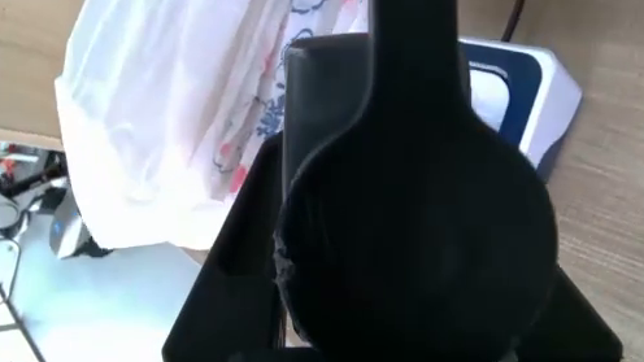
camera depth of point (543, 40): 10 inches
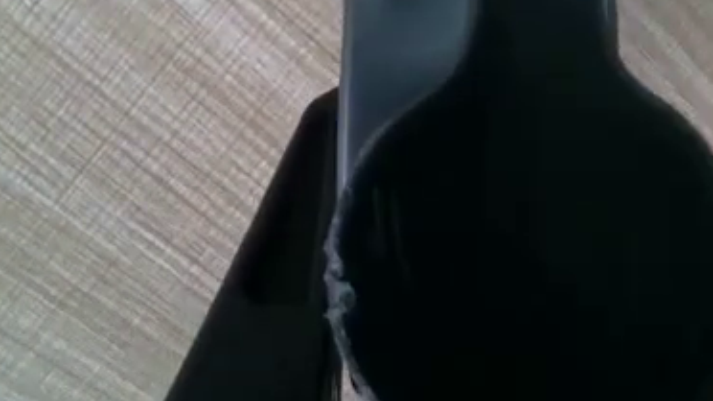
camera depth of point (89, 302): 7 inches
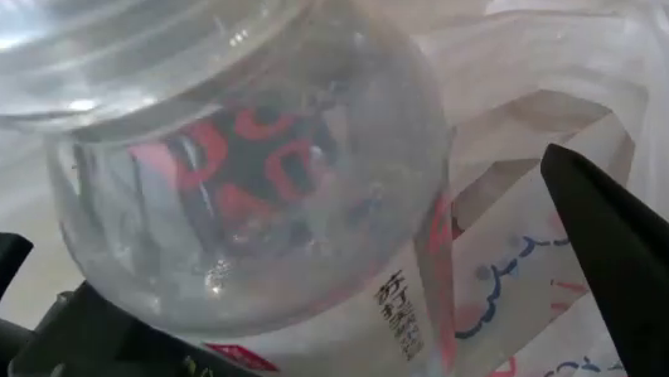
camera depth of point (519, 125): 9 inches
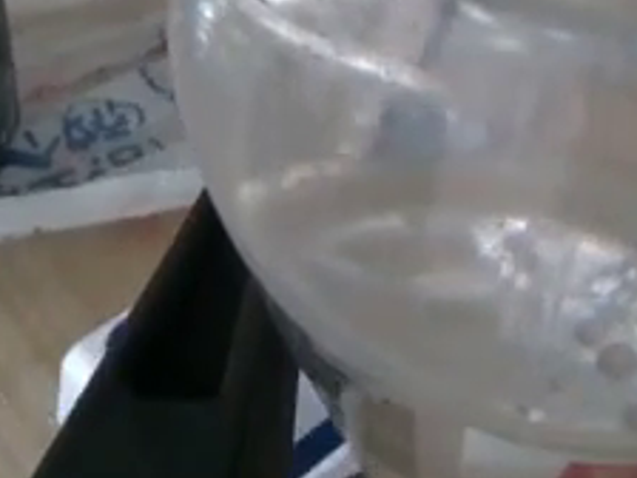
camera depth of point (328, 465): 13 inches
